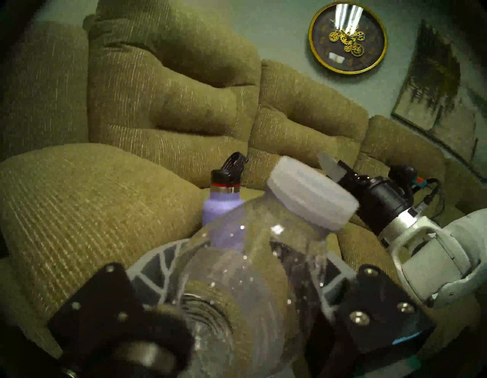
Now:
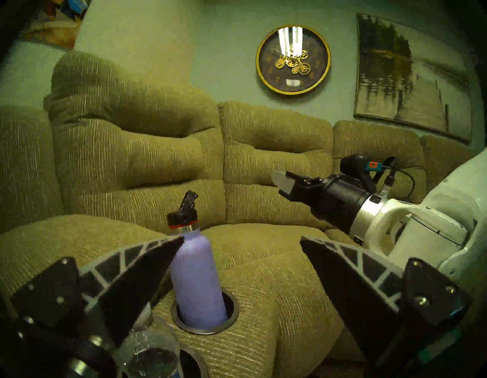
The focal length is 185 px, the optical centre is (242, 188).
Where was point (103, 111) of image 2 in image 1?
[149, 42]
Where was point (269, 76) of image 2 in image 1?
[319, 46]
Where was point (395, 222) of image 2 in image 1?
[418, 236]
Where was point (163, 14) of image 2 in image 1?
out of view
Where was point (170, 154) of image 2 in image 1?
[205, 102]
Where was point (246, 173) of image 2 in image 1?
[273, 141]
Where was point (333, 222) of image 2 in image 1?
[365, 220]
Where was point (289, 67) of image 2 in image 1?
[342, 44]
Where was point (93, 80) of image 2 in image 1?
[146, 6]
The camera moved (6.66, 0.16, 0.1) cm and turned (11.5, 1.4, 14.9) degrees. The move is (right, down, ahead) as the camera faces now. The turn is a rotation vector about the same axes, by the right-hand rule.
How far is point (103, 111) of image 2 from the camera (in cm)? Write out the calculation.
Same point in image 1: (149, 42)
Lens distortion: too large to triangulate
Depth by eye ≈ 51.1 cm
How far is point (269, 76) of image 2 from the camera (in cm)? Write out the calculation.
Same point in image 1: (319, 46)
Lens distortion: too large to triangulate
Depth by eye ≈ 145.4 cm
